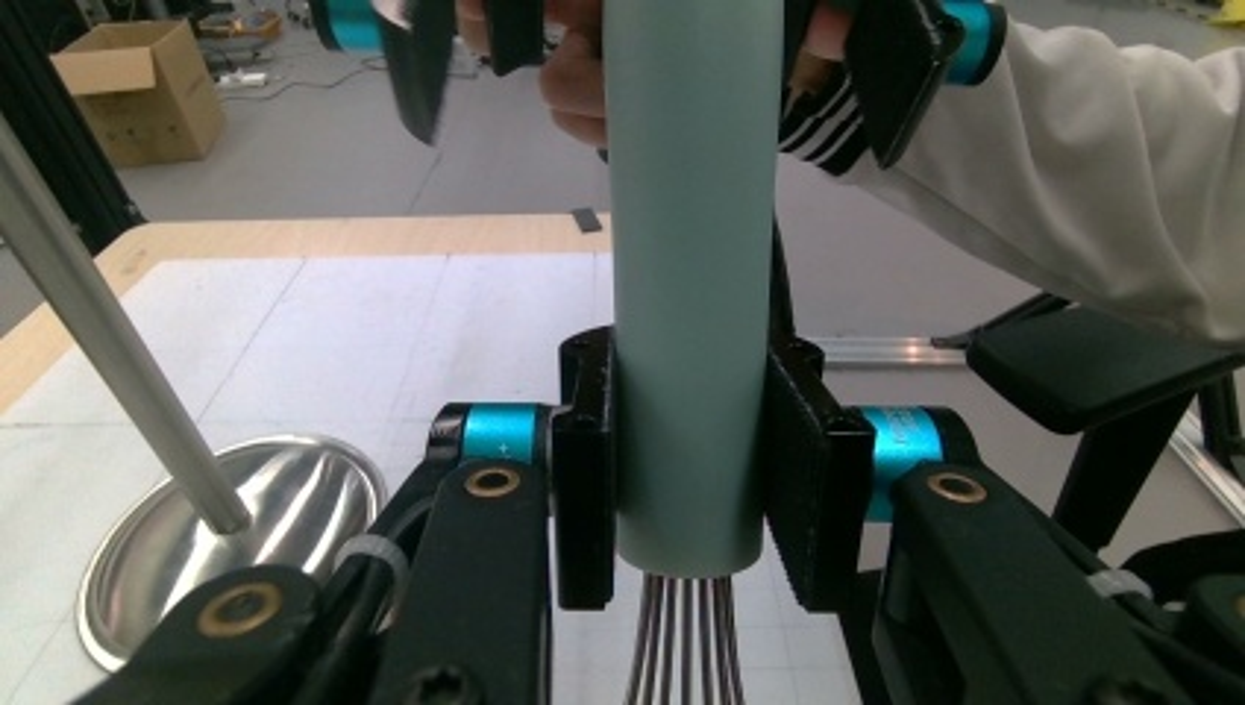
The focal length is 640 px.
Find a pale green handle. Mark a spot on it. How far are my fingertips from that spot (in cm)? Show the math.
Where the fingertips would meet: at (677, 394), depth ≈ 11.4 cm
Pale green handle: at (694, 51), depth ≈ 8.1 cm
Forward = object depth - fingertip depth = 8.1 - 11.4 = -3.3 cm
Right of the fingertips ≈ 0.0 cm
Down from the fingertips ≈ -4.6 cm
Straight-line distance = √(forward² + right² + down²) = √((-3.3)² + 0.0² + (-4.6)²) = 5.7 cm
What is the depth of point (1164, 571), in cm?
40.9
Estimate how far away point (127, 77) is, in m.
2.017
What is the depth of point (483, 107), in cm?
257.7
